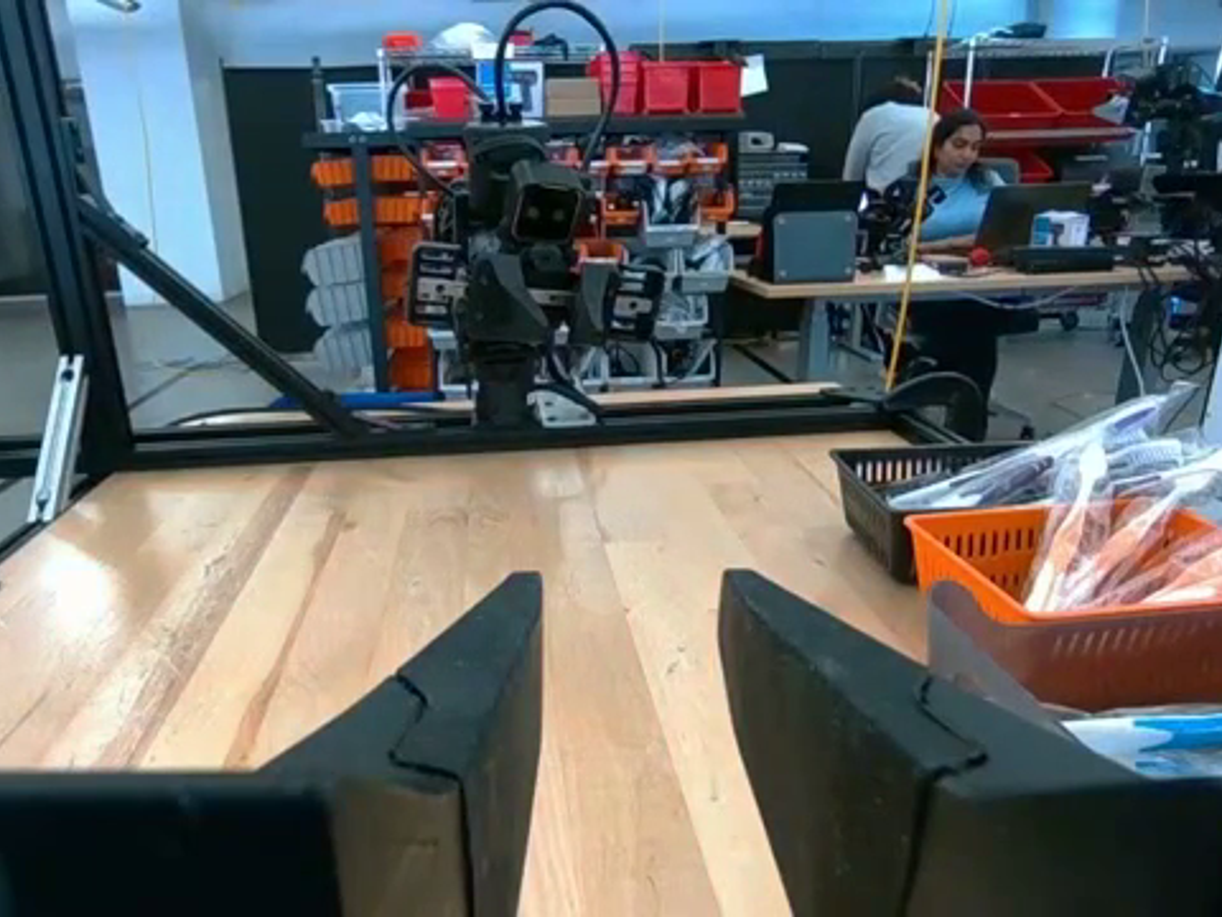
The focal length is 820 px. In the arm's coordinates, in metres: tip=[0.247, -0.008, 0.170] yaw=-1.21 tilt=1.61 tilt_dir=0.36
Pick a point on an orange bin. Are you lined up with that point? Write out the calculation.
Orange bin: at (1141, 653)
Spot straight below the gripper: below the image
Error right in the image ≈ 0.244 m
Error up in the image ≈ 0.215 m
Image right, in the arm's axes = (cos(yaw), sin(yaw)) = (cos(-1.21), sin(-1.21)) = (0.353, -0.936)
Image up, in the arm's axes = (-sin(yaw), cos(yaw)) = (0.936, 0.353)
Move = error right × image right + error up × image up = 0.244 × (0.353, -0.936) + 0.215 × (0.936, 0.353) = (0.287, -0.152) m
New position = tip + move = (0.247, -0.008) + (0.287, -0.152) = (0.534, -0.160) m
Length of the move = √(0.287² + (-0.152)²) = 0.325 m
Lined up (within 0.02 m)? 0.325 ≥ 0.02, so no
